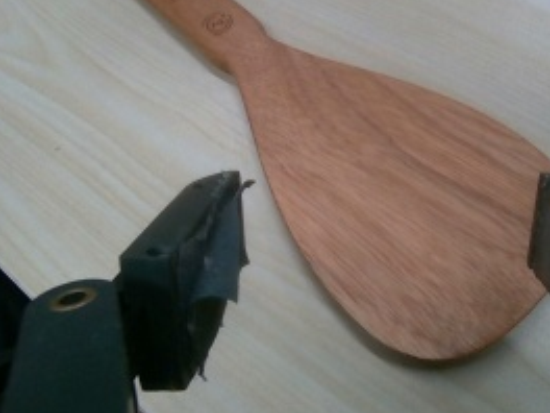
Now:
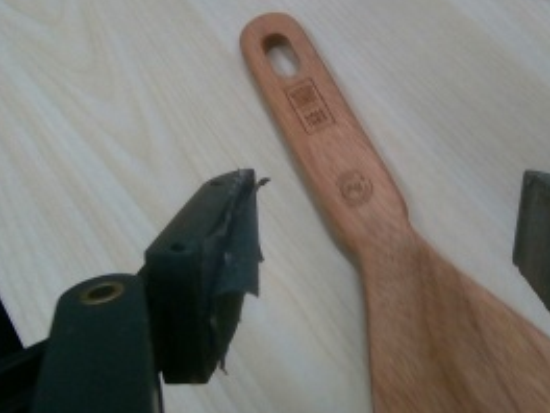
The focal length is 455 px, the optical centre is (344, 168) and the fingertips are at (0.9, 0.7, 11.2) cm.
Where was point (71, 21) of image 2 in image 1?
out of view
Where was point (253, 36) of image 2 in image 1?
out of view
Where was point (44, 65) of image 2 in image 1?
out of view
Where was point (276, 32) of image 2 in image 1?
out of view
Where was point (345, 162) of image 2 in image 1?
[207, 9]
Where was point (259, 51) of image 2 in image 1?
out of view
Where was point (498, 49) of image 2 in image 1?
out of view
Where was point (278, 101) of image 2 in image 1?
out of view
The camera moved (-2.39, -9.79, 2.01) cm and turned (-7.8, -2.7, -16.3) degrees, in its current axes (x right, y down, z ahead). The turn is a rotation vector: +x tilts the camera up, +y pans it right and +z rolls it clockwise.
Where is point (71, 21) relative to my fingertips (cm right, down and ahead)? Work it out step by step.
Match in image 1: out of view, so can't triangulate
Estimated depth ≈ 18.3 cm
Right of the camera = (x − centre x) × depth / focal length = (71 − 344) × 18.3 / 455 = -11.0 cm
Down from the camera = (y − centre y) × depth / focal length = (21 − 168) × 18.3 / 455 = -5.9 cm
Offset = (right, down, depth) − fingertips = (-11.0, -5.9, 18.3) − (0.9, 0.7, 11.2) = (-11.9, -6.6, 7.1) cm
Between the fingers? no
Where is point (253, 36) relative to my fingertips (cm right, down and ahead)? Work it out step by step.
Match in image 1: out of view, so can't triangulate
Estimated depth ≈ 16.8 cm
Right of the camera = (x − centre x) × depth / focal length = (253 − 344) × 16.8 / 455 = -3.4 cm
Down from the camera = (y − centre y) × depth / focal length = (36 − 168) × 16.8 / 455 = -4.9 cm
Offset = (right, down, depth) − fingertips = (-3.4, -4.9, 16.8) − (0.9, 0.7, 11.2) = (-4.3, -5.6, 5.6) cm
Between the fingers? no
